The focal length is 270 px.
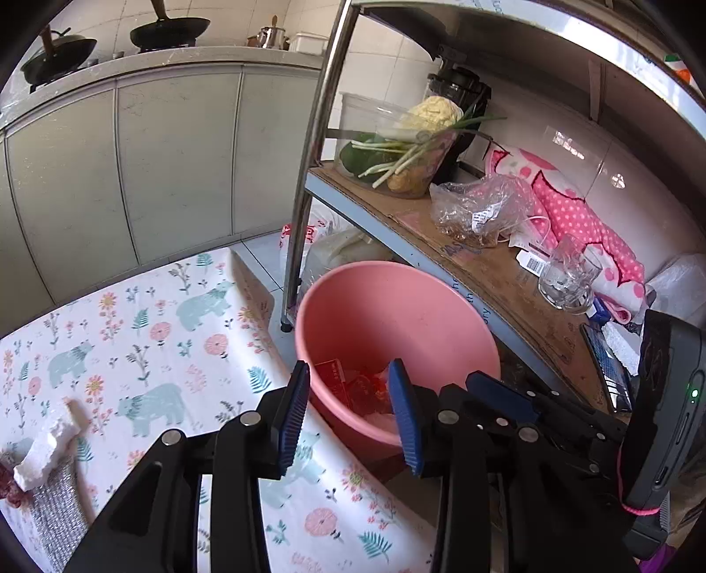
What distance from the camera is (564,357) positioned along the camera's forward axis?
258 mm

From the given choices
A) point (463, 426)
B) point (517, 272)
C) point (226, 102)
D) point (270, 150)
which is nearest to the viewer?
point (463, 426)

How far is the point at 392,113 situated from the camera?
33.3 centimetres

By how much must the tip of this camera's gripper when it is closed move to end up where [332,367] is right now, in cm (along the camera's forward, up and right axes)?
(25.0, -6.2, -2.5)

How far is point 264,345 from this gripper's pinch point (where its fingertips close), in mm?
116

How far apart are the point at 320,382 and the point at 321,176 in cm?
38.1

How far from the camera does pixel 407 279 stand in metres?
0.349

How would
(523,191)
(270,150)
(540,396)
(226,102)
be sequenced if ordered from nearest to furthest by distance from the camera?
1. (540,396)
2. (523,191)
3. (226,102)
4. (270,150)

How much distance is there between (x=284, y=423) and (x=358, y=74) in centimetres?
105.2

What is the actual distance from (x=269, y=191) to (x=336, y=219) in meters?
0.327

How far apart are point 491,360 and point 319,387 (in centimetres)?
19.5

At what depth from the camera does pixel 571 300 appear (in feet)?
0.945

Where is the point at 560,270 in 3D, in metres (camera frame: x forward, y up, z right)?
(0.295, 0.040, 0.291)

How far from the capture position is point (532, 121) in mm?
428

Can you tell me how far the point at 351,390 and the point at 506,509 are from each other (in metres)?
0.367

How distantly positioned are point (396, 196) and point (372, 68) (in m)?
0.646

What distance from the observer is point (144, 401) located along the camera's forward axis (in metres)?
0.161

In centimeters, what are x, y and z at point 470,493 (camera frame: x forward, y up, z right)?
(4.7, -4.5, 2.8)

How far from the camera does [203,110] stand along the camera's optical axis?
0.575 meters

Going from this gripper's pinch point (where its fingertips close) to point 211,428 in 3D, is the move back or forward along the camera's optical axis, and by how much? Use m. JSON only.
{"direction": "forward", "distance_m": 0.037}

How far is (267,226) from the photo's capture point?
1.095 metres

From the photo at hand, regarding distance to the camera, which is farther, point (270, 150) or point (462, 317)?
point (270, 150)

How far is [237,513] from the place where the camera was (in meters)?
0.041

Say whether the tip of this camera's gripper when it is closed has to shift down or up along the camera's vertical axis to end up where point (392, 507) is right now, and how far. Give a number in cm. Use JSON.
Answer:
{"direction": "down", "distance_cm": 11.1}

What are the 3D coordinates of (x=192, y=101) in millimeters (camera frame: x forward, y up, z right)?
(528, 577, -460)

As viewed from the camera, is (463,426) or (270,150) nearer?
(463,426)
